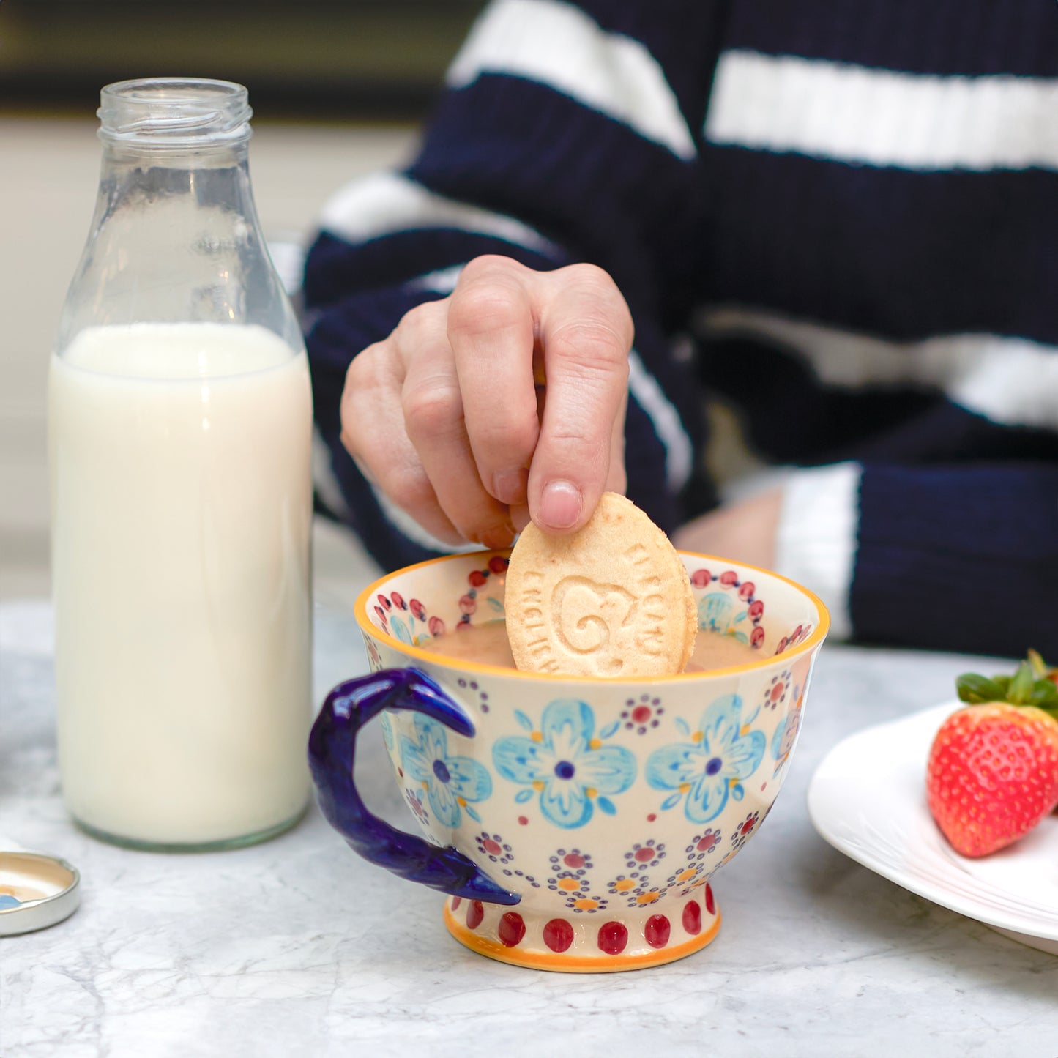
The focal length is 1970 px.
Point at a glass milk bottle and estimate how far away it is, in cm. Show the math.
Pixel: (181, 491)
Edge pixels: (170, 78), (187, 846)
Apparent size = √((187 − 170)² + (846 − 78)²) = 768 px
Physical size ≈ 20.9 cm
Depth = focal length × physical size ÷ apparent size = 1970 × 20.9 ÷ 768 = 53.6 cm
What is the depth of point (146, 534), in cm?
52.7
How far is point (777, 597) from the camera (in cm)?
52.8
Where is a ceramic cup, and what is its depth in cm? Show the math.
Pixel: (567, 767)
Edge pixels: (313, 775), (787, 758)
Apparent size = √((787 − 313)² + (775 − 758)²) = 474 px
Physical size ≈ 11.4 cm
Depth = focal length × physical size ÷ apparent size = 1970 × 11.4 ÷ 474 = 47.4 cm
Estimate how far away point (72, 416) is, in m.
0.53
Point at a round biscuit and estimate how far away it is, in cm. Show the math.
Pixel: (600, 598)
Edge pixels: (504, 594), (693, 602)
Apparent size = √((693 − 504)² + (602 − 594)²) = 189 px
Physical size ≈ 4.8 cm
Depth = focal length × physical size ÷ apparent size = 1970 × 4.8 ÷ 189 = 50.0 cm
